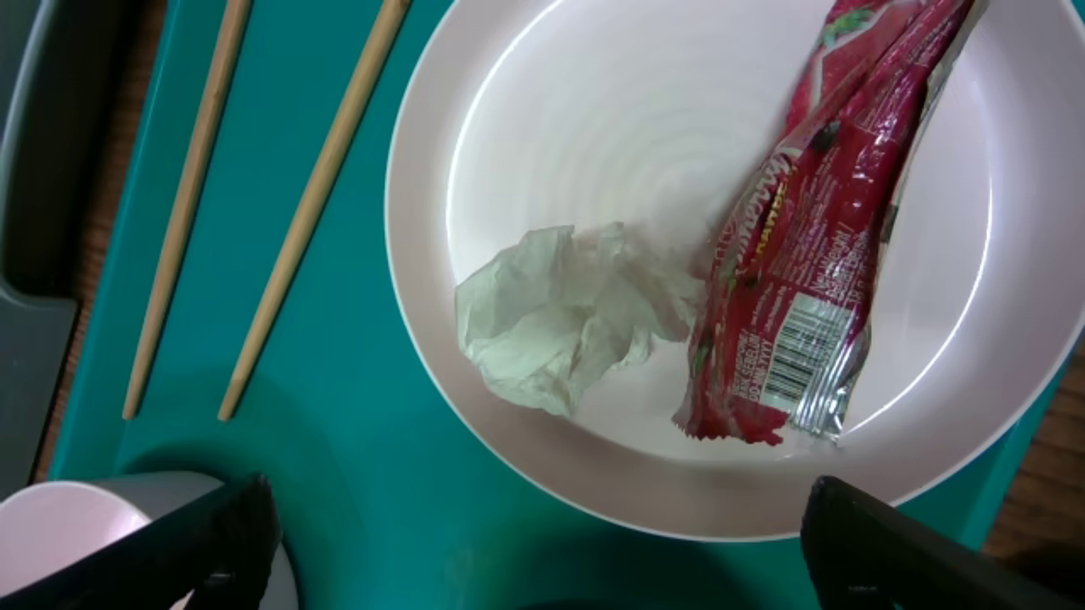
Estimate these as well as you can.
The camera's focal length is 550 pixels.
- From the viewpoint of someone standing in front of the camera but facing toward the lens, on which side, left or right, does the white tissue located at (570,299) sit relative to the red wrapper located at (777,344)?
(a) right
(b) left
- (a) right
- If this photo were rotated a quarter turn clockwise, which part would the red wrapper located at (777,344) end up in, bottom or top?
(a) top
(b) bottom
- (b) bottom
